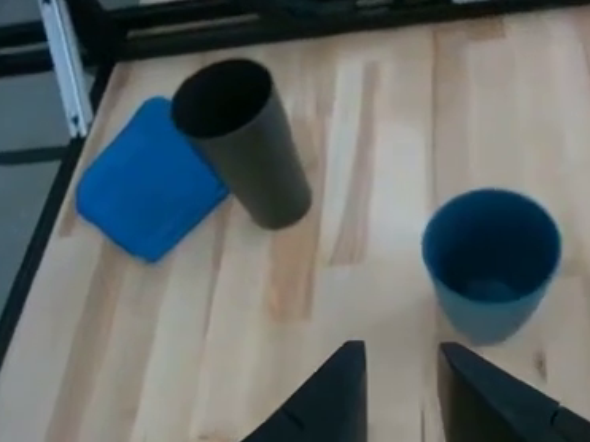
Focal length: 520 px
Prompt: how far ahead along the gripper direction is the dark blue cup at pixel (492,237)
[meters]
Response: 0.245 meters.

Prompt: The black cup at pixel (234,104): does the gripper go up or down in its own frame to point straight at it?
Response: Up.

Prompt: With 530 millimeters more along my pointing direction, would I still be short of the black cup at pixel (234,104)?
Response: No.

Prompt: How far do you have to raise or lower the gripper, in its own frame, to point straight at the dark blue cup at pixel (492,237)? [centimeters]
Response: 4.4 centimeters down.

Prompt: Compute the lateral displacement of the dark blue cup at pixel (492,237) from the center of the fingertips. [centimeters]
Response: 7.6 centimeters to the right.

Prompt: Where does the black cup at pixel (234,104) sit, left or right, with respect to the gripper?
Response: Left.

